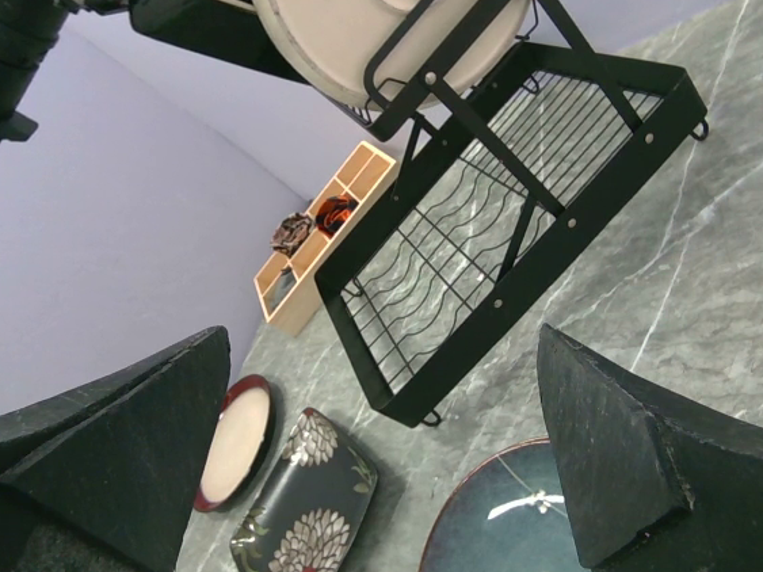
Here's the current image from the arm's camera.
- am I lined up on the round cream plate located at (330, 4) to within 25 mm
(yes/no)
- No.
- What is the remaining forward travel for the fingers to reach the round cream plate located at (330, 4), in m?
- 0.260 m.
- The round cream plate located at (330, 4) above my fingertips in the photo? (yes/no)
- Yes.
